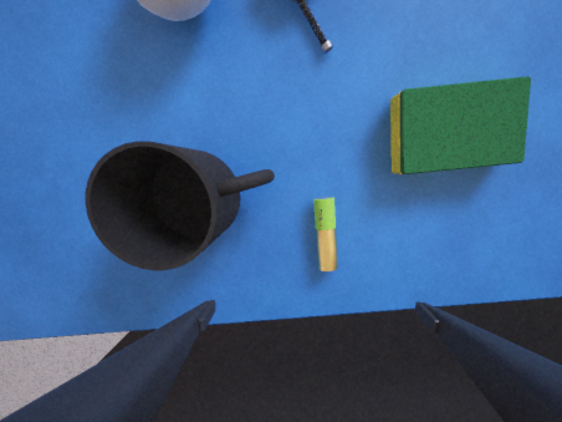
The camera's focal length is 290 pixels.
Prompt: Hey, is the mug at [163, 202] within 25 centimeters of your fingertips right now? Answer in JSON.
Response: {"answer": true}

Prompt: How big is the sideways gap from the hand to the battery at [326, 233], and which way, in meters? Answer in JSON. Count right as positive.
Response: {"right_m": 0.019}

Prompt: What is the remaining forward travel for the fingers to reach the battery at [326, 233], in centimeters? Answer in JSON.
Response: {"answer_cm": 13.5}

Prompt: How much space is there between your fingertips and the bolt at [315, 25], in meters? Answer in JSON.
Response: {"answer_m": 0.219}

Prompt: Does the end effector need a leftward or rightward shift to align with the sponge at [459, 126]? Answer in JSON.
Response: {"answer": "right"}

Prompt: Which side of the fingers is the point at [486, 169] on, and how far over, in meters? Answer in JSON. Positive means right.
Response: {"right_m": 0.162}

